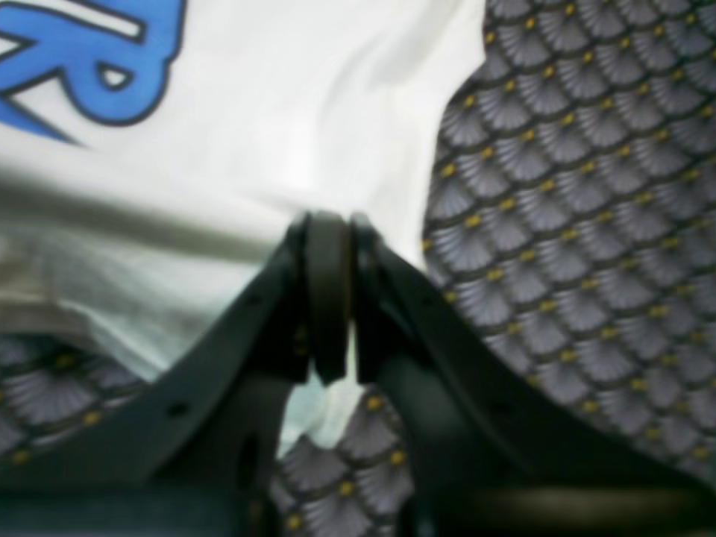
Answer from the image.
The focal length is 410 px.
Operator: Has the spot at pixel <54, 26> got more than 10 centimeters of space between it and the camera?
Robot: Yes
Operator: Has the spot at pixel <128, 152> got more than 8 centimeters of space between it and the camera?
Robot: Yes
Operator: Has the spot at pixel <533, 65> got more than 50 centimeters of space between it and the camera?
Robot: No
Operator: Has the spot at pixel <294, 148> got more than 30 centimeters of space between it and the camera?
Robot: No
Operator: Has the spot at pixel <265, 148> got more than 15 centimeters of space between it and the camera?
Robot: Yes
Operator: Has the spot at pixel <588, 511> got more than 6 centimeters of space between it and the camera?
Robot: No
